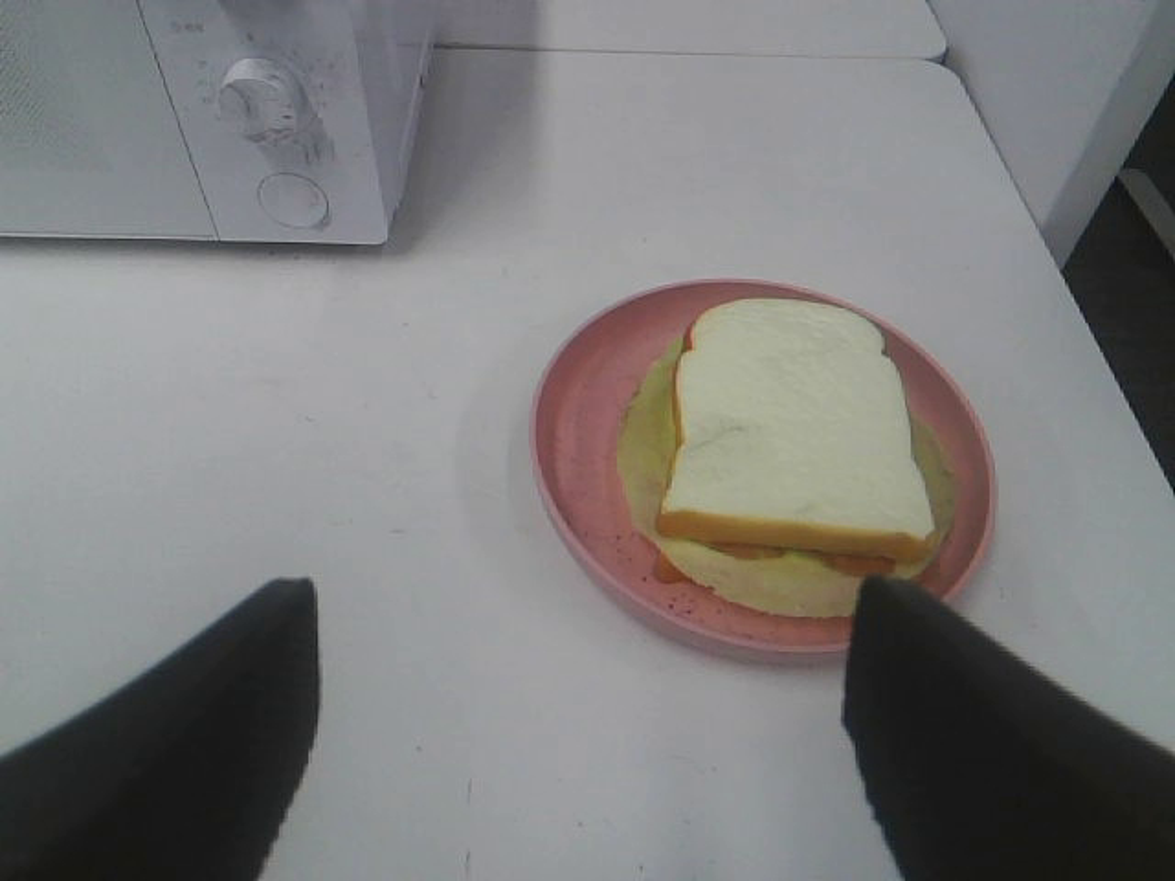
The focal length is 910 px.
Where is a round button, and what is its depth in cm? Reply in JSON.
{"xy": [290, 200], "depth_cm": 49.1}
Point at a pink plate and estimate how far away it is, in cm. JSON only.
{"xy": [593, 377], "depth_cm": 46.1}
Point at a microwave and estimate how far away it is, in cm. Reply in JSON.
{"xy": [217, 120], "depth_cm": 45.4}
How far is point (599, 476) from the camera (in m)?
0.428
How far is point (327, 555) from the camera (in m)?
0.404
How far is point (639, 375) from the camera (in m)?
0.465
